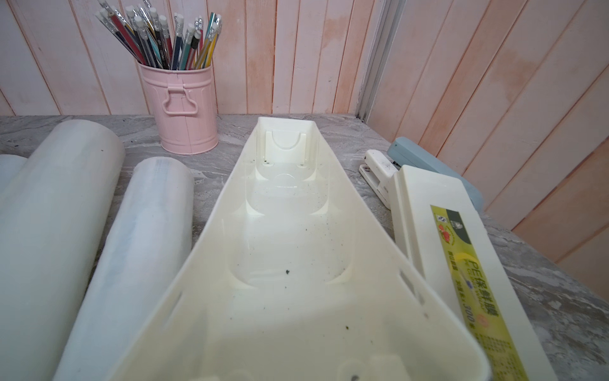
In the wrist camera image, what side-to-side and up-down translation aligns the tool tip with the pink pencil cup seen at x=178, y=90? 15.8 centimeters to the left / 7.6 centimeters up
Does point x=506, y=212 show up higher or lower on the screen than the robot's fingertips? higher
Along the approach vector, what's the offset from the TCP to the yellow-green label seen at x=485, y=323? 3.1 centimeters
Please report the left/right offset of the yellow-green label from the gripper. 12.9 centimeters to the right
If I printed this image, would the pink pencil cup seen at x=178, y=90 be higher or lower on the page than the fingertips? higher
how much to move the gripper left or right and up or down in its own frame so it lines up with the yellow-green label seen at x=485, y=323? 12.9 centimeters to the right / 5.2 centimeters down
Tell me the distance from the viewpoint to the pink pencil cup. 28.1 centimeters
